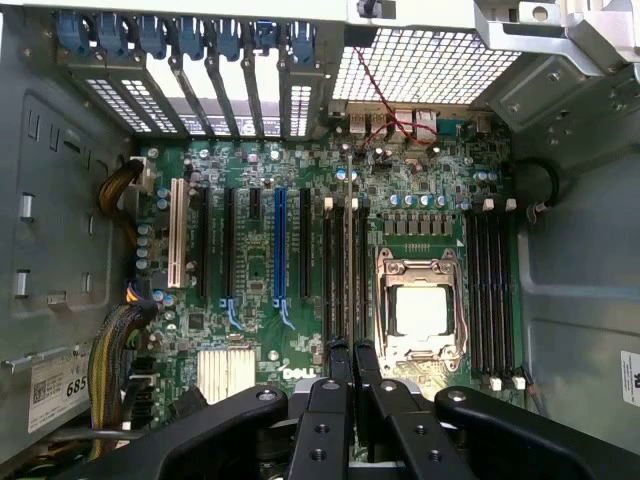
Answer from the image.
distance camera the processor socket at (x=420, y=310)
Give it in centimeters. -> It's 32 centimeters away.
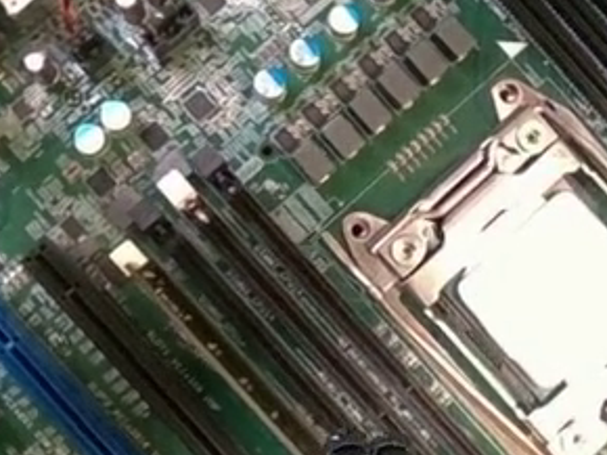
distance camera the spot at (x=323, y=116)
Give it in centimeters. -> It's 23 centimeters away.
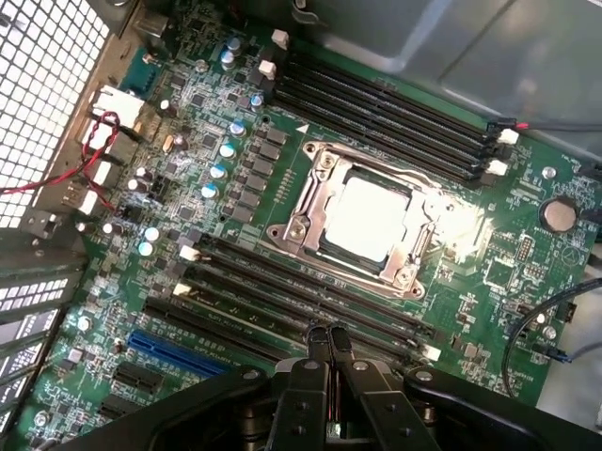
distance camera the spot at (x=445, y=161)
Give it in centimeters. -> It's 23 centimeters away.
